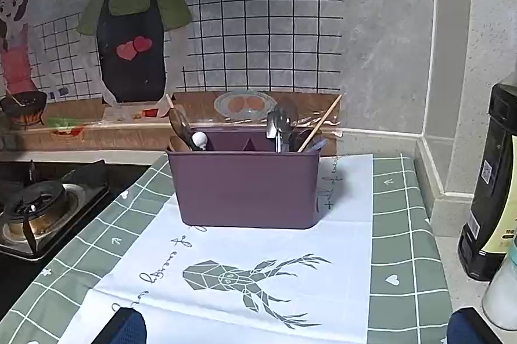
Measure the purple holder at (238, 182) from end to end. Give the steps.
Physical size: about 17.8 cm
Opposite edges: (172, 174), (316, 179)
Apparent size = sqrt((316 - 172)^2 + (179 - 174)^2) = 144 px
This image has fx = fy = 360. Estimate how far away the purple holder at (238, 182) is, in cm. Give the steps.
Depth = focal length * physical size / apparent size = 360 * 17.8 / 144 = 44.5 cm
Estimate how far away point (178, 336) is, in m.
0.310
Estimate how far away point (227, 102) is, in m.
0.619
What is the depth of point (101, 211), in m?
0.490
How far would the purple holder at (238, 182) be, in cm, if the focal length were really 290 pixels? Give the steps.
Depth = focal length * physical size / apparent size = 290 * 17.8 / 144 = 35.8 cm
